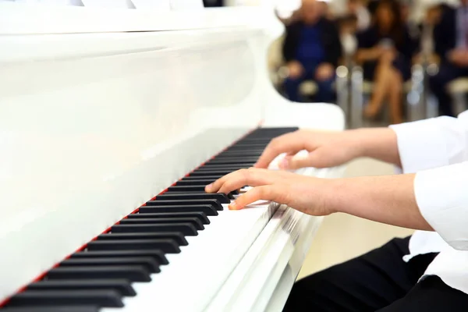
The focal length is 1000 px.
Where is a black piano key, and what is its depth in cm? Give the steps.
Pixel: (67, 298)
Endpoints: (11, 299), (121, 298)
Apparent size = √((121 - 11)² + (299 - 298)²) = 110 px
Real size ≈ 9.0 cm
Depth = focal length × real size / apparent size = 1000 × 9.0 / 110 = 81.8 cm
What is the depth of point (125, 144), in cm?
107.7
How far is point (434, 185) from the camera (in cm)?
96.7
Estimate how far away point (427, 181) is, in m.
0.971
